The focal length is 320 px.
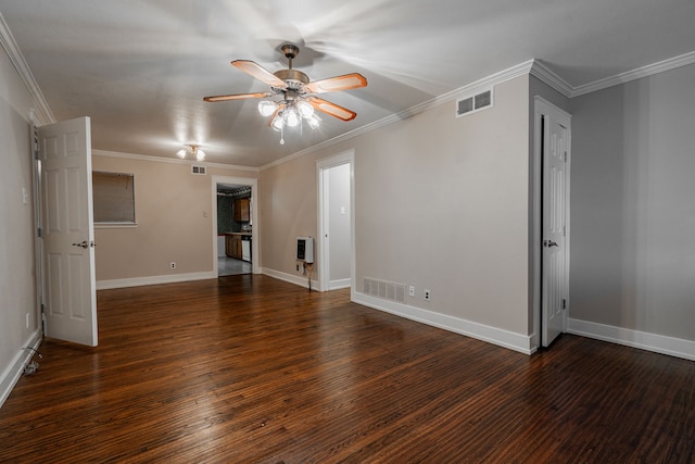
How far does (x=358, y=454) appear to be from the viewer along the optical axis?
5.37 ft

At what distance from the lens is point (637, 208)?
117 inches

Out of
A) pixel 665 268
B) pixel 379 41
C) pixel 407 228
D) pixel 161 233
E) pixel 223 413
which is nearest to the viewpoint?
pixel 223 413

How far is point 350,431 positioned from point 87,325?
2.84 m

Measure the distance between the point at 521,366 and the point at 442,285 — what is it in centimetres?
114

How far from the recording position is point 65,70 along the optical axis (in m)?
2.81

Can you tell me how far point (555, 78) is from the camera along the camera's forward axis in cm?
303

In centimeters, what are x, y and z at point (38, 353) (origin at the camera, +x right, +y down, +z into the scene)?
(-268, 106, 278)

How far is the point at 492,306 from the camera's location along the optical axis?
3129 mm

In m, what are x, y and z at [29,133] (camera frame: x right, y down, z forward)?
(-3.00, -0.93, 3.02)

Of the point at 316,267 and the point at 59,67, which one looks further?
the point at 316,267

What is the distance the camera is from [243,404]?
2.09m

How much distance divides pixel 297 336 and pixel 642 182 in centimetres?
362

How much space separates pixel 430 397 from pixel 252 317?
2.55 metres

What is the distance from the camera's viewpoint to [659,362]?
266 centimetres

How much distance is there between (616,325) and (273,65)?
403 centimetres

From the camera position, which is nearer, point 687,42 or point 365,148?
point 687,42

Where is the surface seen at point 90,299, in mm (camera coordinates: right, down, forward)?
(-2461, 645, 3070)

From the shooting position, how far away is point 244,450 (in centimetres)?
167

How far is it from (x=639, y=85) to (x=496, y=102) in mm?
1267

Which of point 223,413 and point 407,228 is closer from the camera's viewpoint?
point 223,413

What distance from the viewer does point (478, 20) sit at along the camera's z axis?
2.15m

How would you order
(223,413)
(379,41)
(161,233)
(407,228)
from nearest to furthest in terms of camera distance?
1. (223,413)
2. (379,41)
3. (407,228)
4. (161,233)
